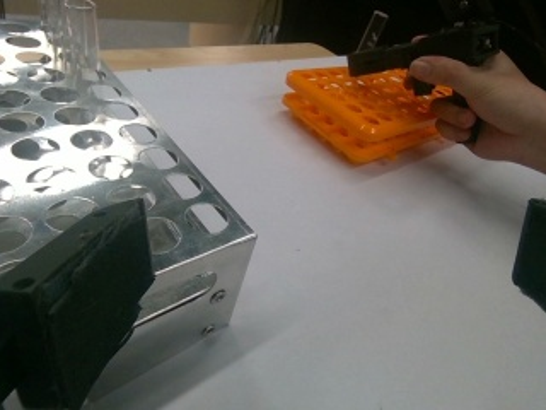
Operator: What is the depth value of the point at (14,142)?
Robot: 173 mm
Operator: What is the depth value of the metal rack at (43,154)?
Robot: 171 mm
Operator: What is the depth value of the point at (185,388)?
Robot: 180 mm
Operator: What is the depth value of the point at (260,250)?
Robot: 258 mm
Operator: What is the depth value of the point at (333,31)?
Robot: 1445 mm
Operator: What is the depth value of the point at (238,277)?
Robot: 180 mm
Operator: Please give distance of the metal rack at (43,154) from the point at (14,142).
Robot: 15 mm
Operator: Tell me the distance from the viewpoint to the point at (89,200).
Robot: 157 mm
